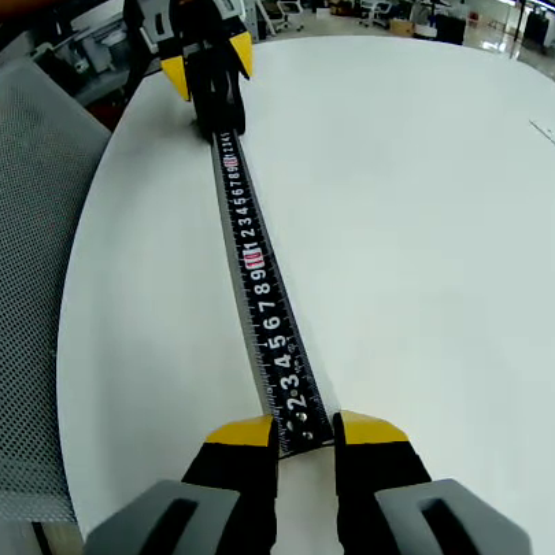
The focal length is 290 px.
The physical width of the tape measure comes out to 2.6cm.
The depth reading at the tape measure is 12.9cm.
